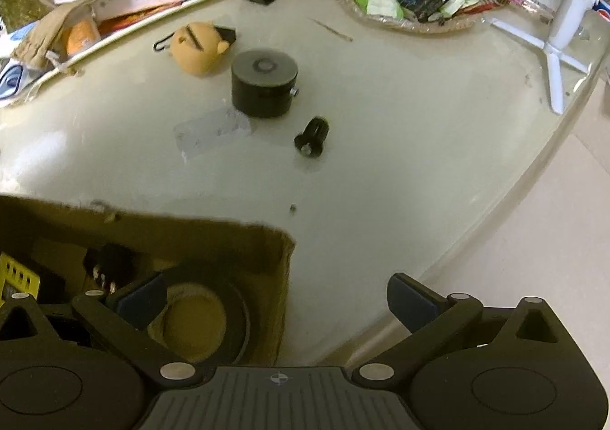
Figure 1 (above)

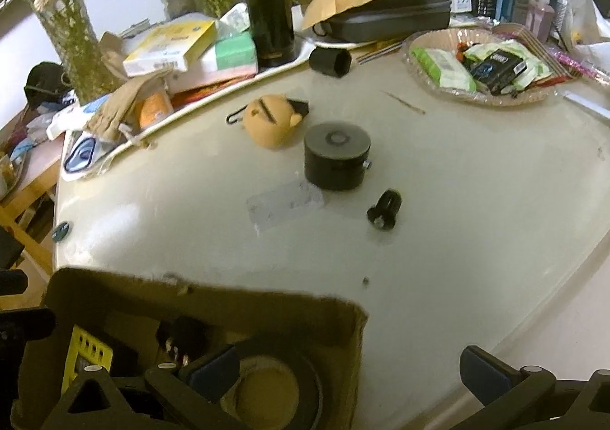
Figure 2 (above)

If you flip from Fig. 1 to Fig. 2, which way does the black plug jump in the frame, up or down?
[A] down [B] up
[A] down
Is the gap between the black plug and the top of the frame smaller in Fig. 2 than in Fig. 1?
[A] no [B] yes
[A] no
